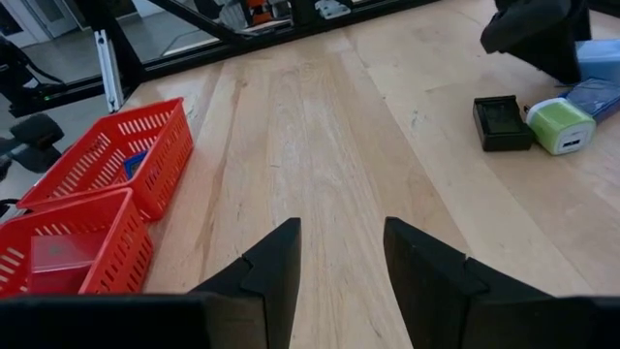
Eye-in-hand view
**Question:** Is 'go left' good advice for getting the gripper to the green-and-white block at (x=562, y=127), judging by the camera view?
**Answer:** no

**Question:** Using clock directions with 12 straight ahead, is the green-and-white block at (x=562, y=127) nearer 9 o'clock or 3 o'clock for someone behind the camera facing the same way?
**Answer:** 3 o'clock

